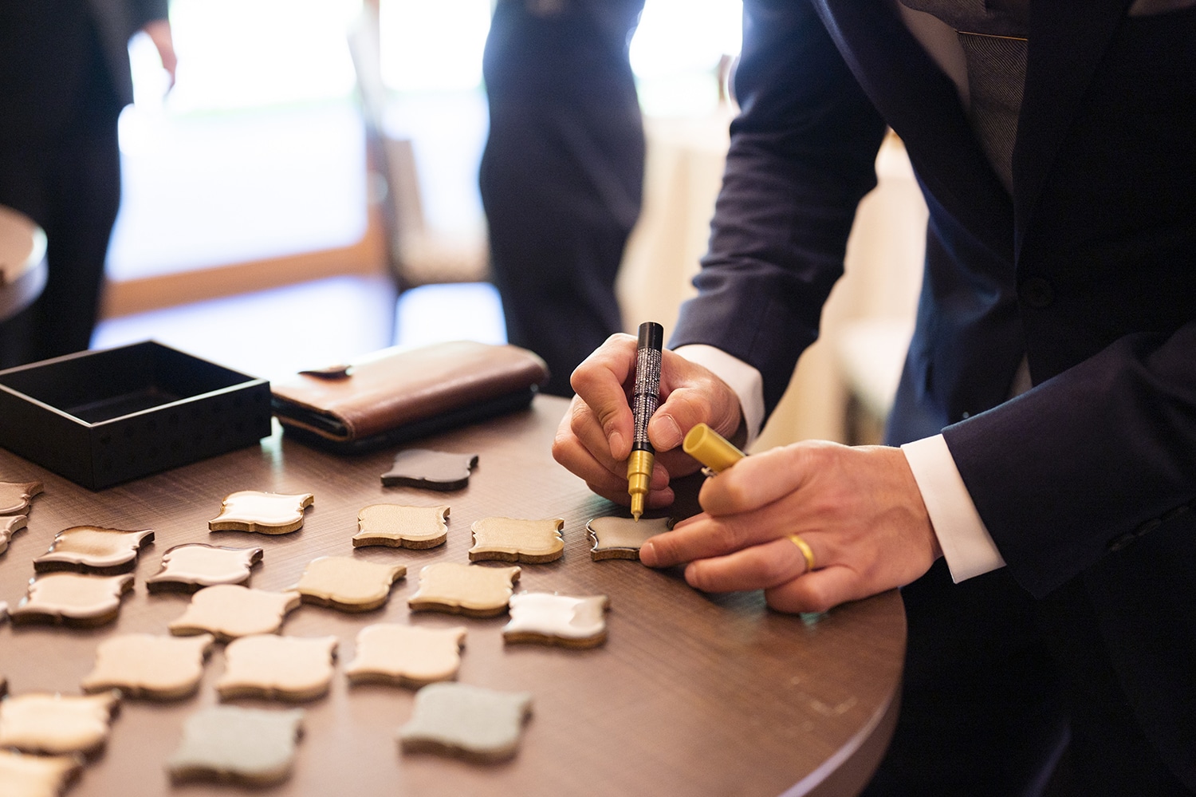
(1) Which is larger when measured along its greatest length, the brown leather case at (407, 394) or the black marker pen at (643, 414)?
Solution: brown leather case
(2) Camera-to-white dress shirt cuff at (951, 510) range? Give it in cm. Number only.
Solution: 85.8
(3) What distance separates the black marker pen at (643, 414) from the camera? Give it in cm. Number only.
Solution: 92.0
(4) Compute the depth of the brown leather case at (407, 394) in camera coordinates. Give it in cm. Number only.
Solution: 101.9
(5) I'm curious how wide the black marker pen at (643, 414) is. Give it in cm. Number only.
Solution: 1.1
